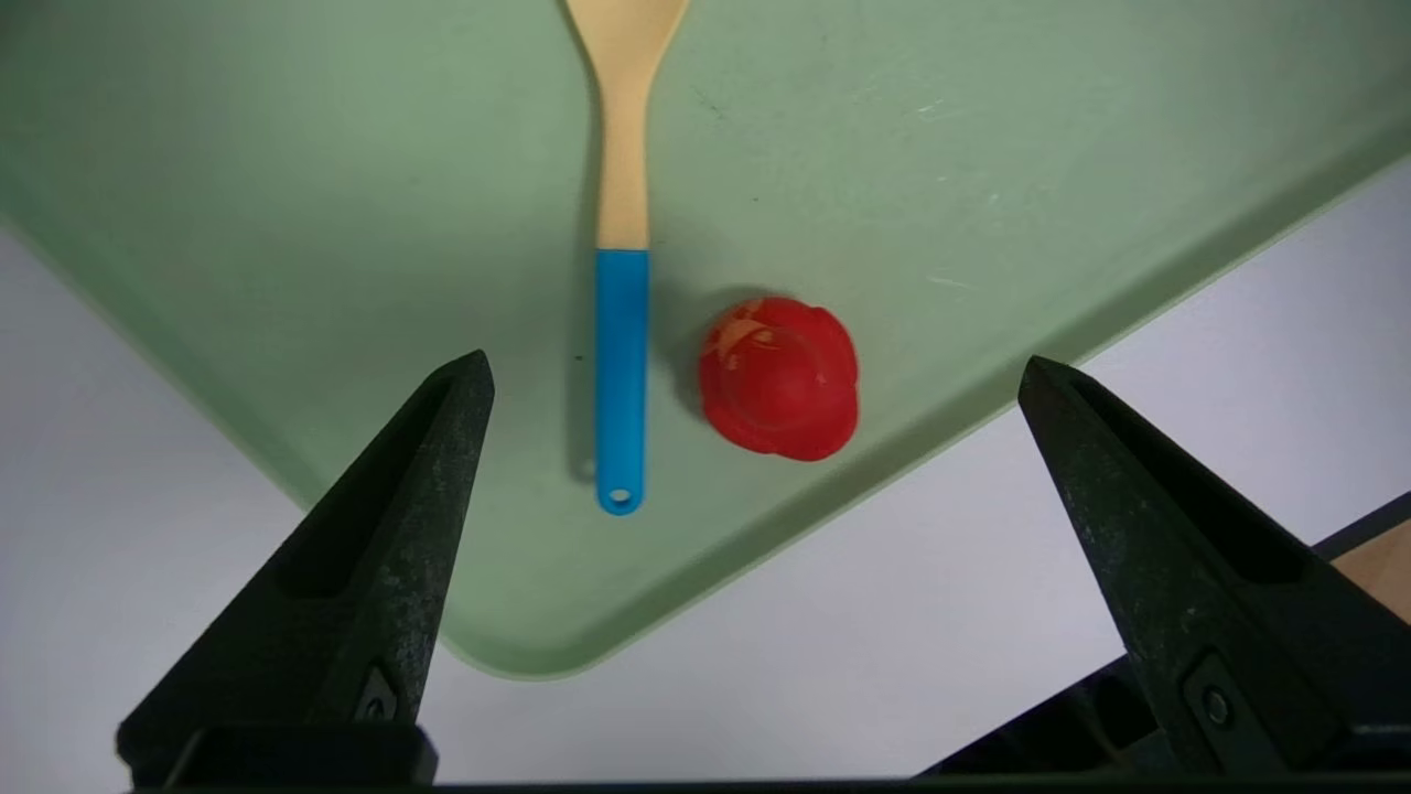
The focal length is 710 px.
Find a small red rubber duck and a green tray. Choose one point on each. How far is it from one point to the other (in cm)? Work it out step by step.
Small red rubber duck: pixel (776, 351), depth ≈ 17.9 cm
Green tray: pixel (982, 169), depth ≈ 20.9 cm
Difference across the image ≈ 8.5 cm
Depth difference = 20.9 - 17.9 = 3.0 cm
Straight-line distance = √(difference across the image² + depth difference²) = √(8.5² + 3.0²) = 9.0 cm
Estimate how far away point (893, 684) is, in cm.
27.4
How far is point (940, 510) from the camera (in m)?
0.25
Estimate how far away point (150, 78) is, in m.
0.17
